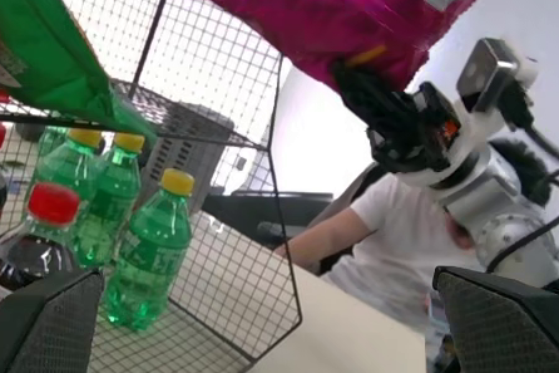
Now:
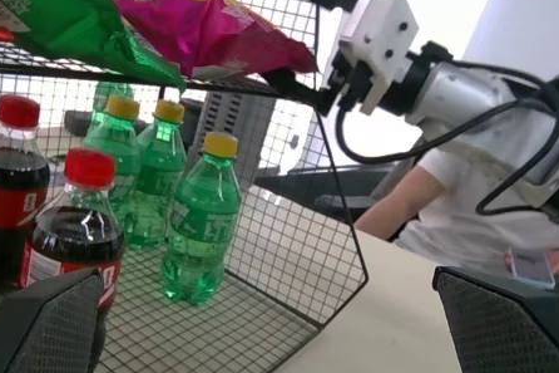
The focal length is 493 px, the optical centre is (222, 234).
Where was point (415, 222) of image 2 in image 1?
[348, 258]
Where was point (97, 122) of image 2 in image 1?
[53, 137]
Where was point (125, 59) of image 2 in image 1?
[105, 115]
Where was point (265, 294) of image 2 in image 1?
[203, 324]
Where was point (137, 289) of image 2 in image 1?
hidden
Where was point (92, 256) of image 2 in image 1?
hidden
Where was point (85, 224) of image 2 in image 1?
[44, 257]
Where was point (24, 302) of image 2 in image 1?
on the gripper
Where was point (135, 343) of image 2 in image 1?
hidden
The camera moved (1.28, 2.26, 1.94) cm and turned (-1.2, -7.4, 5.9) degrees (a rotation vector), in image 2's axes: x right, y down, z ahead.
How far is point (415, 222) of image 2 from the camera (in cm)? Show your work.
Match in image 1: (348, 258)
Lens distortion: small
Corrected for the turn = (348, 258) rotated by (1.2, 7.4, -5.9) degrees = (420, 231)
Parallax in y = 231 − 222 = 9 px, too small to triangulate
Depth by eye ≈ 115.9 cm
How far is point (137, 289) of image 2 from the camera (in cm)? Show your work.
Match in image 1: hidden, so can't triangulate
Depth by eye ≈ 45.9 cm
